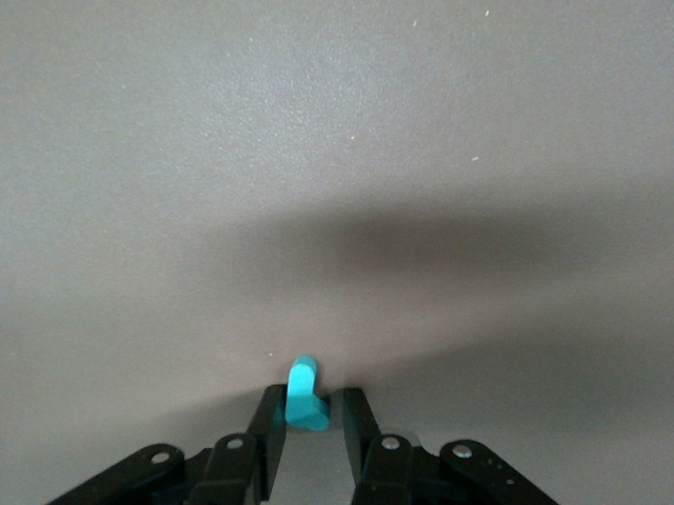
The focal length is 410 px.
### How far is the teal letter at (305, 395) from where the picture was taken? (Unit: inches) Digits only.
5.7

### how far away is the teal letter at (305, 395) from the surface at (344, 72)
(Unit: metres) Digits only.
0.112

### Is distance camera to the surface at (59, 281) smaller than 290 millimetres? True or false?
true

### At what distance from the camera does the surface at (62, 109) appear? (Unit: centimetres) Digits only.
14.2

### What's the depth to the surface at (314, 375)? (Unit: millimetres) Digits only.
148

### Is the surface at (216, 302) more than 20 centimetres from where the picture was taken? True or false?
false

